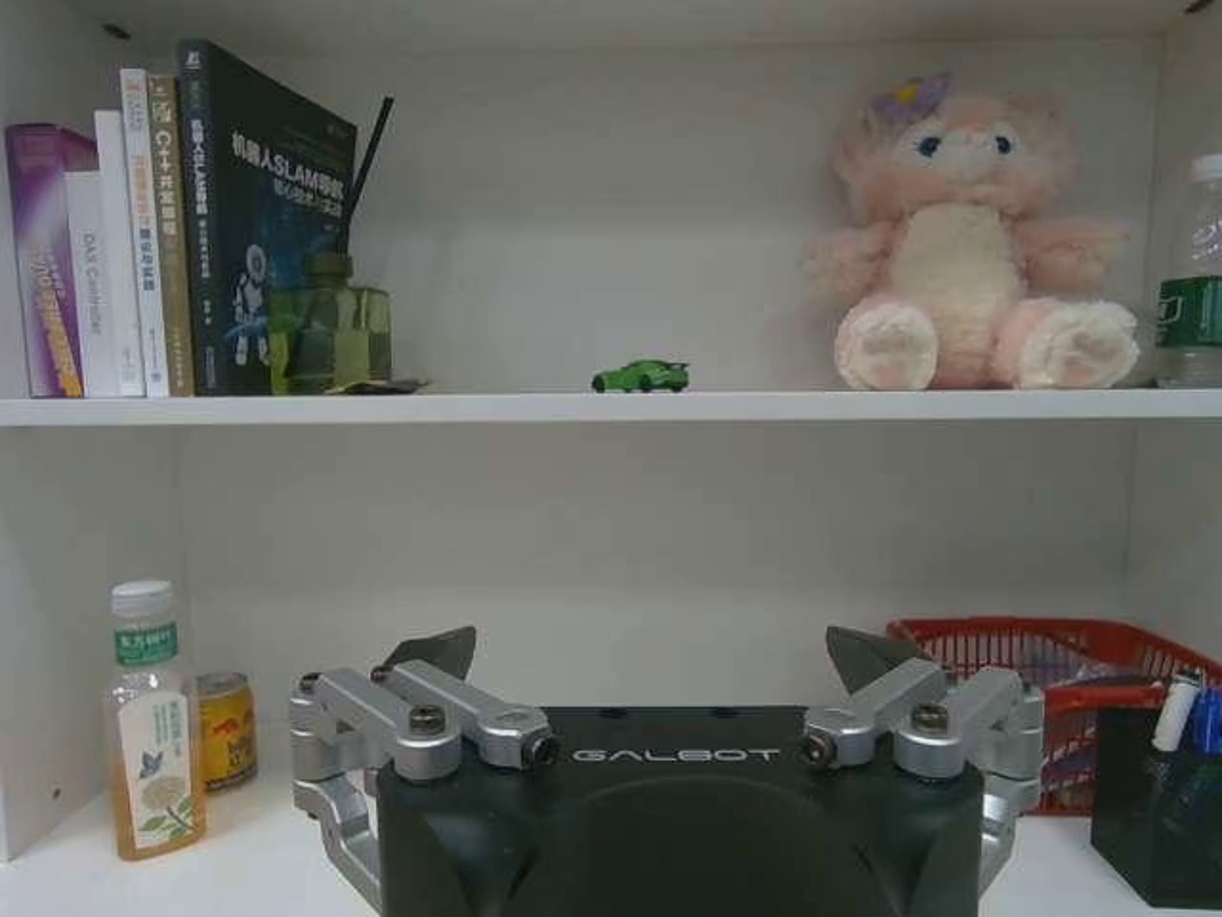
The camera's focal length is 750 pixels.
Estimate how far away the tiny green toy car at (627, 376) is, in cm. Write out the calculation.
Actual size: about 7.6 cm
Edge pixels: (594, 376), (688, 376)
Size in pixels = 688 - 594 = 94 px
Distance = focal length * actual size / size in pixels = 750 * 7.6 / 94 = 60.6 cm
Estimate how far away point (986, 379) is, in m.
0.59
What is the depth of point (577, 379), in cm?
73.8
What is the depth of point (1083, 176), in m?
0.70
